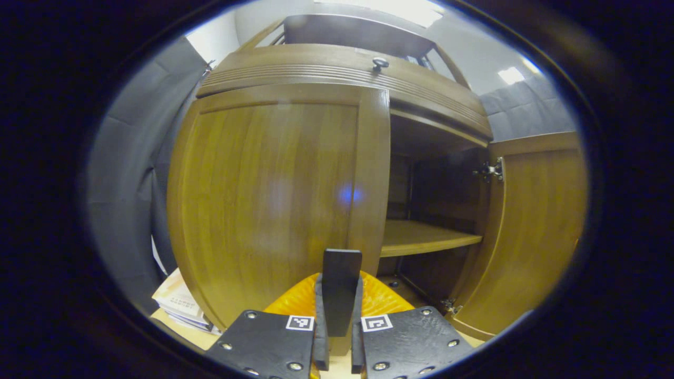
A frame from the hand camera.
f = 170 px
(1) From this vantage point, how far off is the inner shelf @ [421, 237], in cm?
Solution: around 28.9 cm
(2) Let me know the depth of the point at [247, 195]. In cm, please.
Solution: around 15.3 cm
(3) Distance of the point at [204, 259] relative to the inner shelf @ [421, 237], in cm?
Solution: around 36.2 cm
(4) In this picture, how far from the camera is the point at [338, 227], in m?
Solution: around 0.158 m
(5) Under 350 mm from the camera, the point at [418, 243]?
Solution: yes
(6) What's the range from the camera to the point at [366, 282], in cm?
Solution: around 11.4 cm
